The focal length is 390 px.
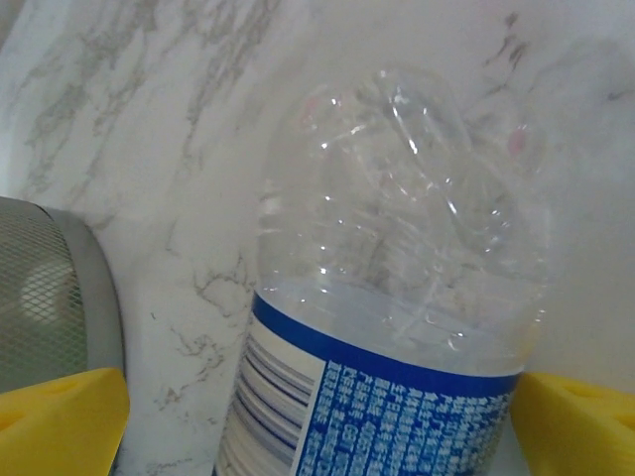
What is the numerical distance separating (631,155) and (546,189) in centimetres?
1.8

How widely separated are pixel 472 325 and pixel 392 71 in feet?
0.27

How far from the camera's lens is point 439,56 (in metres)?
0.12

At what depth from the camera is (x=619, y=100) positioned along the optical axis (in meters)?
0.09

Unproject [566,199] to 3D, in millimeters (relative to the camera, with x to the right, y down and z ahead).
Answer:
(61, -10, 96)

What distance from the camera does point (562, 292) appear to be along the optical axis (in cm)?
9.4

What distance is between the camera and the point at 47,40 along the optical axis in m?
0.29

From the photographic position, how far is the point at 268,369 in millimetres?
71

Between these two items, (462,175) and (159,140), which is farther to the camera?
(159,140)

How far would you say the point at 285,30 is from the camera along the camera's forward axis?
156 millimetres

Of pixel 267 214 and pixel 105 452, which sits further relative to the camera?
pixel 267 214

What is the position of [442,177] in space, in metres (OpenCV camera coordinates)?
(0.036, -0.019, 0.113)

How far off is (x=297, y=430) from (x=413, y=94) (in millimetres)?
101

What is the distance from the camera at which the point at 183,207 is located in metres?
0.18

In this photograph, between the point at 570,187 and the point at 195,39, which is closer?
the point at 570,187

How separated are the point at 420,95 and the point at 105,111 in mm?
193

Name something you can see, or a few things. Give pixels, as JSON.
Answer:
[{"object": "clear bottle", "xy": [397, 288]}]

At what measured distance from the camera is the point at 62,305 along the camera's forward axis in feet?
0.55
